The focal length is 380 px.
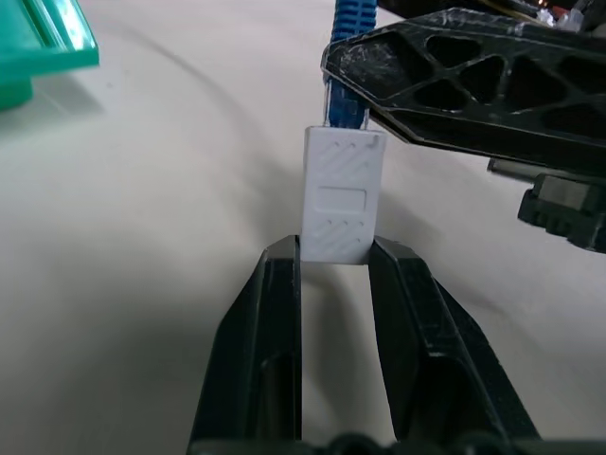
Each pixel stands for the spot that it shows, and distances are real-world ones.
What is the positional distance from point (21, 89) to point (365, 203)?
0.136 meters

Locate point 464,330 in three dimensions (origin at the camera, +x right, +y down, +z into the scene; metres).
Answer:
(0.029, 0.018, 0.066)

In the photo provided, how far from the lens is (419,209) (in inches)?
6.61

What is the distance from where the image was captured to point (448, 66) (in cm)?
7.3

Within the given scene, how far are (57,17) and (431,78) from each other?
0.405 feet

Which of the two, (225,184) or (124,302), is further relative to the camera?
(225,184)

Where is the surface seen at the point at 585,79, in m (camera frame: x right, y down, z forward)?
(0.053, -0.028, 0.069)

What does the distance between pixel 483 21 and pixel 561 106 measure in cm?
2.2

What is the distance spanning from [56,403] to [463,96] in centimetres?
10.3

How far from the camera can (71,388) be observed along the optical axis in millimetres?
80

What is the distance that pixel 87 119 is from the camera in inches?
6.01

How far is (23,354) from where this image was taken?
3.23 inches

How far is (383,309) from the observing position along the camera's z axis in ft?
0.264

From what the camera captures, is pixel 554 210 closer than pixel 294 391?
No

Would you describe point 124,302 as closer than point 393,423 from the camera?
No

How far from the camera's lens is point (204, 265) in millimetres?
113

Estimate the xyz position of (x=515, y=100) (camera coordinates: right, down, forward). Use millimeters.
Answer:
(40, -25, 70)

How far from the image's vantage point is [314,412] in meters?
0.090

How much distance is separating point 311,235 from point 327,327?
0.030 meters

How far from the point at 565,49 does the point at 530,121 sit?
15 millimetres

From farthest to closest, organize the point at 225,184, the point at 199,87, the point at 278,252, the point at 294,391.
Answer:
the point at 199,87
the point at 225,184
the point at 278,252
the point at 294,391

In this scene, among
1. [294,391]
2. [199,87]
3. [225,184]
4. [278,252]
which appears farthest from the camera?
[199,87]

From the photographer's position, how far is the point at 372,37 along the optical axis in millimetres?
76
